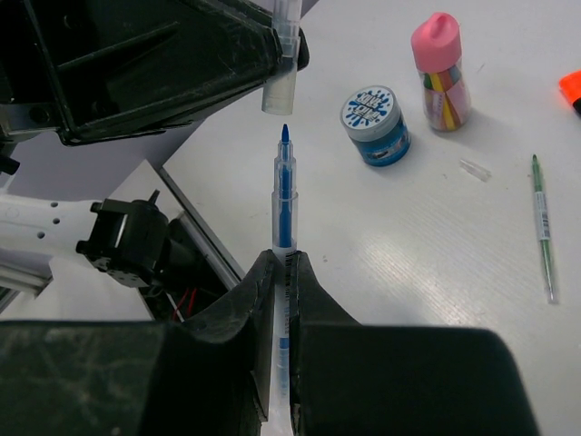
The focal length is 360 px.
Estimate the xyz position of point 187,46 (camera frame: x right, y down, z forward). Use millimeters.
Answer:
(-35, -53, 112)

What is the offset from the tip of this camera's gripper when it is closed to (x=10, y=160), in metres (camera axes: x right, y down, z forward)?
(-0.189, -0.056, 0.089)

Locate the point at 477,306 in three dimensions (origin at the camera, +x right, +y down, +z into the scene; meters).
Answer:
(0.159, 0.081, 0.313)

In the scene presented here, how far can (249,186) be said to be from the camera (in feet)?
1.701

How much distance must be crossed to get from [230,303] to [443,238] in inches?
12.22

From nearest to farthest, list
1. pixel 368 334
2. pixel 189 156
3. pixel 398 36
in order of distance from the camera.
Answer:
pixel 368 334
pixel 398 36
pixel 189 156

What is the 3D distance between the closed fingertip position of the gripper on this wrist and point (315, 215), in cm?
29.3

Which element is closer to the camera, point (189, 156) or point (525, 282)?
point (525, 282)

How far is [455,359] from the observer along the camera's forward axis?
31 mm

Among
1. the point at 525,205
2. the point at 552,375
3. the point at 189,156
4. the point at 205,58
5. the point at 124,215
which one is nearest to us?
the point at 205,58

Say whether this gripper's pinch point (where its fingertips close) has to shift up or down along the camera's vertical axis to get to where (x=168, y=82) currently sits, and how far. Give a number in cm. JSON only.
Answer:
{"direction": "up", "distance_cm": 6.4}

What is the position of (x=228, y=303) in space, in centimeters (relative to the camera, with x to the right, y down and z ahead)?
(-1.8, 2.2, 9.0)

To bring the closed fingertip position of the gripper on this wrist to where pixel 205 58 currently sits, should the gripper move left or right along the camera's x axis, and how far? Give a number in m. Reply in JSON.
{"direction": "left", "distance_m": 0.023}

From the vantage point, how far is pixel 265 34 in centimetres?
9.9

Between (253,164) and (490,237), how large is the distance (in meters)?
0.334

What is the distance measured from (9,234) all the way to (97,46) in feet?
1.074

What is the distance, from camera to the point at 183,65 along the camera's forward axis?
0.375 feet

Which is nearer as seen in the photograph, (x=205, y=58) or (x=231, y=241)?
(x=205, y=58)

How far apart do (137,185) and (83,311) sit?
0.747ft

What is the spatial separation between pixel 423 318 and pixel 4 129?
326mm

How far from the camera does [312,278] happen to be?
0.367 ft

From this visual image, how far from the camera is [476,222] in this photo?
0.347m

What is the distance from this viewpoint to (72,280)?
61.5 cm

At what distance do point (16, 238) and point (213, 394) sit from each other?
1.353 feet

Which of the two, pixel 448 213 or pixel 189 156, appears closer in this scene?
pixel 448 213

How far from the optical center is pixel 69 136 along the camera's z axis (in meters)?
0.132

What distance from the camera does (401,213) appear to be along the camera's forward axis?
388mm
